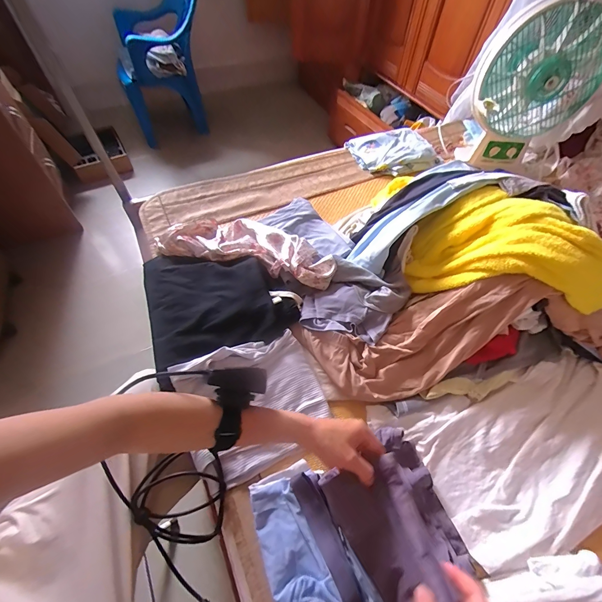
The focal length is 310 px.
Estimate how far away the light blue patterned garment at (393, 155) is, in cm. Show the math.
Edges: (344, 144), (442, 161)
Actual span ≈ 30.9 cm
Apparent span = √((442 - 344)² + (161 - 144)²) = 99 px
Distance from the camera = focal length · actual span / apparent span = 310 · 30.9 / 99 = 96.8 cm
